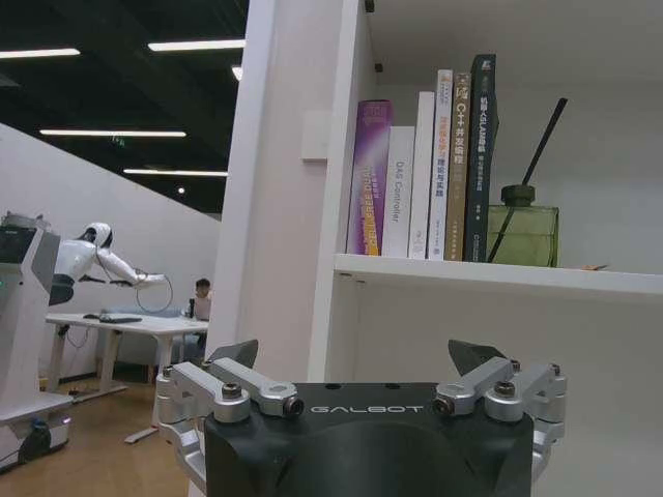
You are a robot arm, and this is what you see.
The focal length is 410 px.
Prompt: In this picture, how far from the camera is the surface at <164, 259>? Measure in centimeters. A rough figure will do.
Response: 484

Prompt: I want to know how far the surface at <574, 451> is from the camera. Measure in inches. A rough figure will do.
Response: 22

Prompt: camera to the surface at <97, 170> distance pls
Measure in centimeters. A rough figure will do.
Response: 399

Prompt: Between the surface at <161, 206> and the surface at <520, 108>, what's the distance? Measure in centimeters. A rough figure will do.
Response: 480

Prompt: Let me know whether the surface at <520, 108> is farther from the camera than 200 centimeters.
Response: No

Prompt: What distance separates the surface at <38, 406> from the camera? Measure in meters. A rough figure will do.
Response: 2.19

